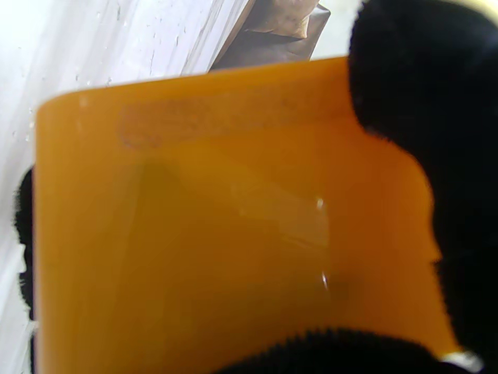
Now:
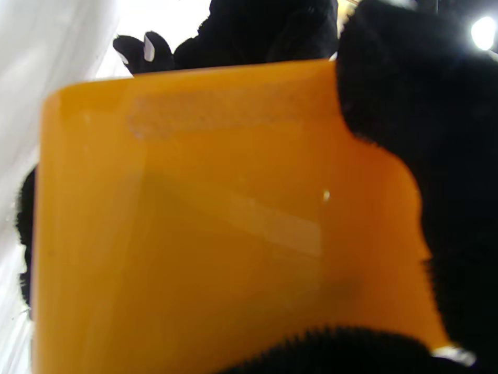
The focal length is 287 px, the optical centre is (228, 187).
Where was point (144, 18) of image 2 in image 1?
out of view
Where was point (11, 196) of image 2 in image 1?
[29, 115]
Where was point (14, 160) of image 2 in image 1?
[29, 72]
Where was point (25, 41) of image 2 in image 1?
out of view
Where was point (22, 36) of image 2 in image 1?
out of view
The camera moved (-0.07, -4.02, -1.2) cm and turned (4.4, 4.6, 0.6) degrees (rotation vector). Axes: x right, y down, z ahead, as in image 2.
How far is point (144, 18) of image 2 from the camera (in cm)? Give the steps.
Same point in image 1: out of view, so can't triangulate
Depth by eye ≈ 27.4 cm
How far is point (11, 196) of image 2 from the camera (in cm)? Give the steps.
Same point in image 1: (29, 115)
Lens distortion: small
Without the rotation = (29, 115) rotated by (-4.4, -4.6, -0.6) degrees = (-4, 137)
Parallax in y = 137 - 196 = -59 px
Pixels from centre = 137 - 187 = -50 px
Depth = (focal length × move down - pixels from centre × move ahead) / parallax = (287 × (-4.02) - (-50) × (-1.2)) / (-59) = (-1153.74 - 60) / (-59) = -1213.74 / (-59) = 20.6 cm
